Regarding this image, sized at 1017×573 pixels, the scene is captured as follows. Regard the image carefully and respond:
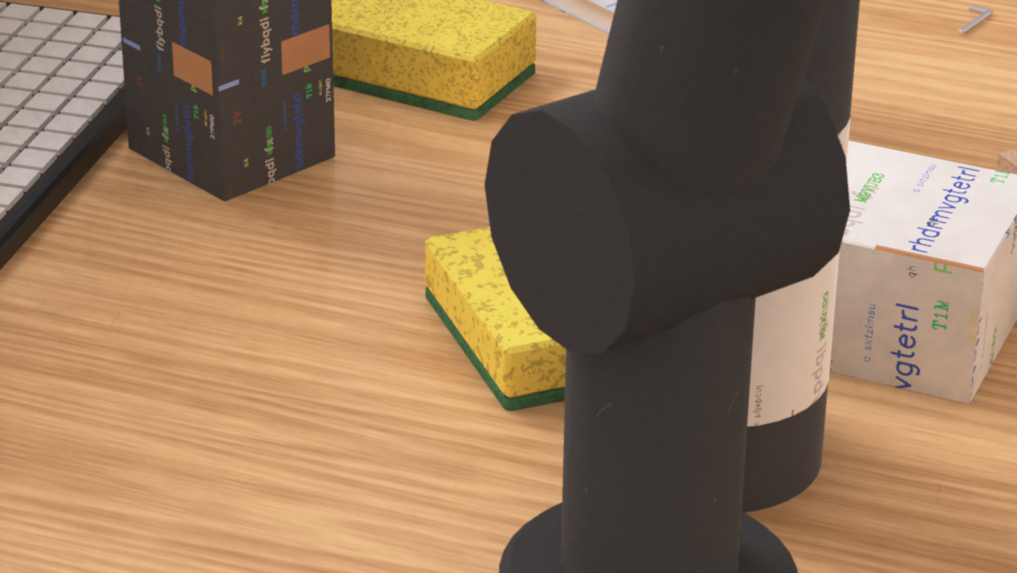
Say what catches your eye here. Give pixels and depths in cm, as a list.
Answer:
- hex key [977, 19]: 144.2 cm

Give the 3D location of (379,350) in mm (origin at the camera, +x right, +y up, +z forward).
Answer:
(-55, -27, 1147)

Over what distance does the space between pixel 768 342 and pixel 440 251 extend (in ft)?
0.659

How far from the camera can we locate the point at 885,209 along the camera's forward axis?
1.126 meters

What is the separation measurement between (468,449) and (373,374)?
69 millimetres

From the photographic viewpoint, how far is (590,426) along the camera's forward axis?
0.901 meters

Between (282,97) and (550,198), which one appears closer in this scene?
(550,198)

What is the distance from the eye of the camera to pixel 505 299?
1.125 m

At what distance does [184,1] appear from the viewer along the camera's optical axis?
122.6 cm

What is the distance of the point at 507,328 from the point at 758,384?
0.131 metres

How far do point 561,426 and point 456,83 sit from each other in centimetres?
28.6

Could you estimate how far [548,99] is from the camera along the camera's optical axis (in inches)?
53.50

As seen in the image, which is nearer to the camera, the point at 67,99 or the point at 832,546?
the point at 832,546

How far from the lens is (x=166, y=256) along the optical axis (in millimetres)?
1215

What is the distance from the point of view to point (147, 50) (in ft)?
4.145

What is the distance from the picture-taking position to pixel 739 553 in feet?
3.154

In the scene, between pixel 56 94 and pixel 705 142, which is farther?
pixel 56 94

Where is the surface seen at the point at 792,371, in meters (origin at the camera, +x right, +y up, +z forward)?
(0.108, -0.032, 1.020)
